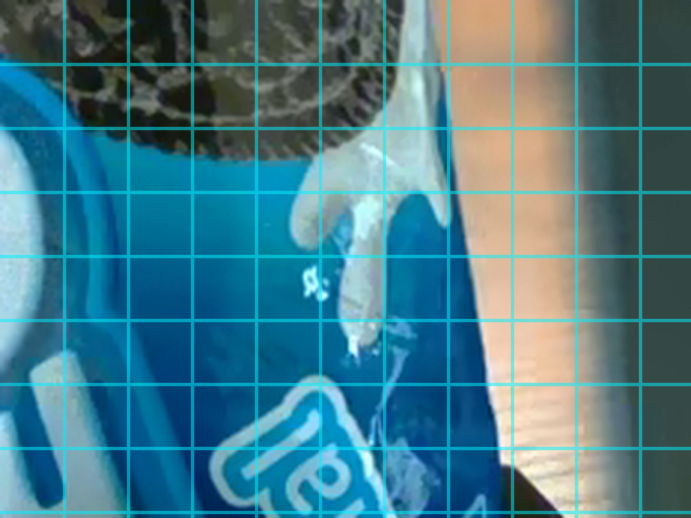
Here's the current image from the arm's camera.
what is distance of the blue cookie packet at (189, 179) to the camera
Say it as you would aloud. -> Six centimetres.
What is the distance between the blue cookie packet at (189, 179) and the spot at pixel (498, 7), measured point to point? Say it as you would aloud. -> Fourteen centimetres.
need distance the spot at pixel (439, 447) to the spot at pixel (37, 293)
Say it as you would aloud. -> Three centimetres.
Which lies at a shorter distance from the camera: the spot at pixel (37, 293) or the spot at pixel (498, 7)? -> The spot at pixel (37, 293).
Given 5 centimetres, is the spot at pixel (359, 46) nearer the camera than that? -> No.
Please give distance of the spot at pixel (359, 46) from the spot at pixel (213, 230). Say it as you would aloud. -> Two centimetres.
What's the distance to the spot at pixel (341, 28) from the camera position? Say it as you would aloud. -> Seven centimetres.
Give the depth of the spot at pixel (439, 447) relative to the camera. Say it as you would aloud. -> Seven centimetres.
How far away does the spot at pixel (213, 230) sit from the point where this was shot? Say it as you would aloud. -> Six centimetres.
